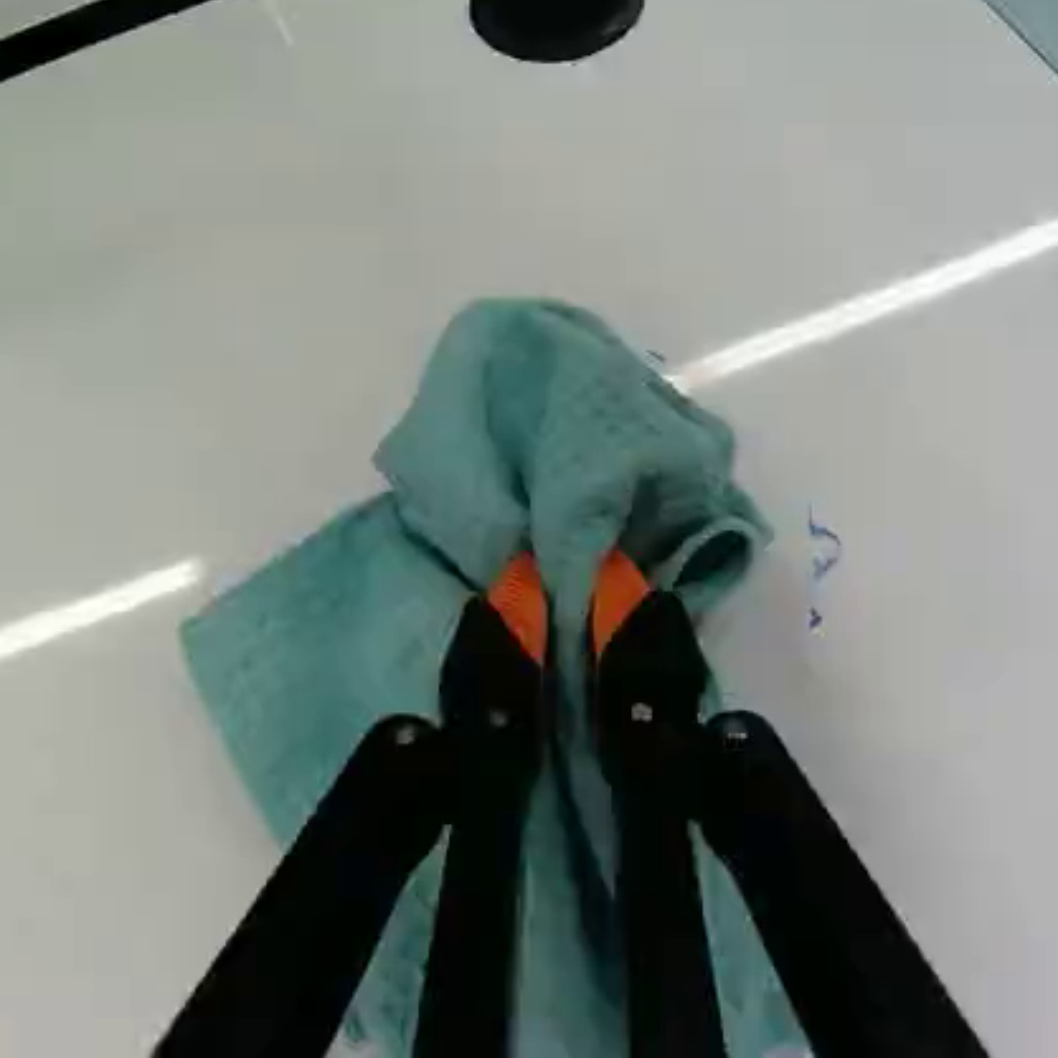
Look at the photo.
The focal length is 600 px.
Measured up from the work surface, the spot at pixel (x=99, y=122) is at 0 cm.
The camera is 21 cm above the work surface.
